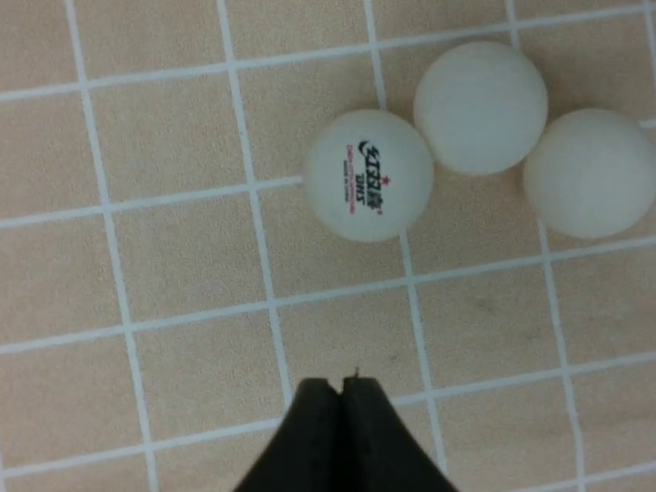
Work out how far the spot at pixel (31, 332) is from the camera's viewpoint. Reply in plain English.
From where the picture was taken, the spot at pixel (31, 332) is about 221 millimetres away.
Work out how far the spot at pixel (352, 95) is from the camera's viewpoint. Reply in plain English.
From where the picture was taken, the spot at pixel (352, 95) is about 230 millimetres away.
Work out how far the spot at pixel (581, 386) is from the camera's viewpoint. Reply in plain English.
From where the picture was taken, the spot at pixel (581, 386) is about 240 millimetres away.
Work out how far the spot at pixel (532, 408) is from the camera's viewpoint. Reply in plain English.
From where the picture was taken, the spot at pixel (532, 408) is about 238 millimetres away.
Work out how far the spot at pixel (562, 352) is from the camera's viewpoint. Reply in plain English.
From where the picture was taken, the spot at pixel (562, 352) is about 239 millimetres away.
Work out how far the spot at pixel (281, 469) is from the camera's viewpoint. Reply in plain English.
From where the picture was taken, the spot at pixel (281, 469) is about 86 millimetres away.
